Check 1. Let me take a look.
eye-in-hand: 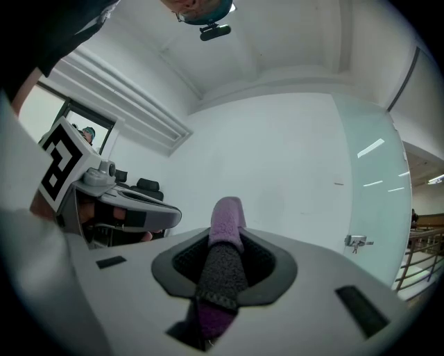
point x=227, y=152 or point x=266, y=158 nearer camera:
Point x=266, y=158
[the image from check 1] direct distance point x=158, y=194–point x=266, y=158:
158.6 centimeters
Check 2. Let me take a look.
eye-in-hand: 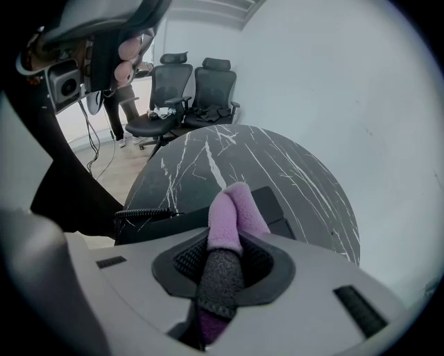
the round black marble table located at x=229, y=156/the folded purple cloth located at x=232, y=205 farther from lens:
The round black marble table
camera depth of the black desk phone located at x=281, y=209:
11.3 centimeters
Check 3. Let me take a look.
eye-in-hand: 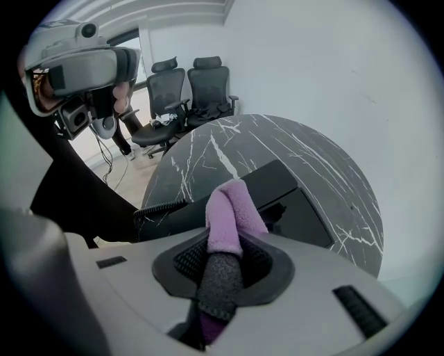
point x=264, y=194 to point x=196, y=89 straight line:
149.9 centimeters
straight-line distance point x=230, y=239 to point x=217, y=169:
18.6 centimeters
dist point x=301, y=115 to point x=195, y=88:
123.3 centimeters
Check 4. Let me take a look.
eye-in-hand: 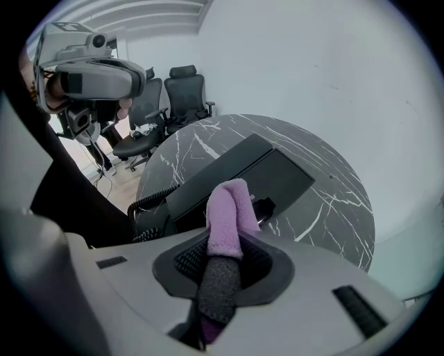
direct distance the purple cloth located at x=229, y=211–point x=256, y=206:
3.6 centimeters
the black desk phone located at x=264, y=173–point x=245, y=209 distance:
5.2 centimeters
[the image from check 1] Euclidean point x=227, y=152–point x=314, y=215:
103.7 centimeters
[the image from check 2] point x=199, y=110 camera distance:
107.7 centimeters
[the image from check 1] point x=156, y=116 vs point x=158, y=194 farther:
Point x=158, y=194
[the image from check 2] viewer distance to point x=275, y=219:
10.9 centimeters
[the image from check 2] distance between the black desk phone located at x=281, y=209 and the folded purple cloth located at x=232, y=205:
6.0 centimeters
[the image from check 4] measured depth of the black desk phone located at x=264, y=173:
13.1 centimeters
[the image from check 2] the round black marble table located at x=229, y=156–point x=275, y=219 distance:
23.3 centimeters
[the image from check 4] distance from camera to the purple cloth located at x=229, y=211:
10.2 centimeters
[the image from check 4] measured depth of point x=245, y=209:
11.1 centimeters
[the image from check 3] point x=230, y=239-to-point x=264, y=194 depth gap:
3.4 centimeters
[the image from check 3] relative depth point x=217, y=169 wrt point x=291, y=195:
14.9 centimeters
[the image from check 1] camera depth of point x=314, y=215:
64.0 centimeters
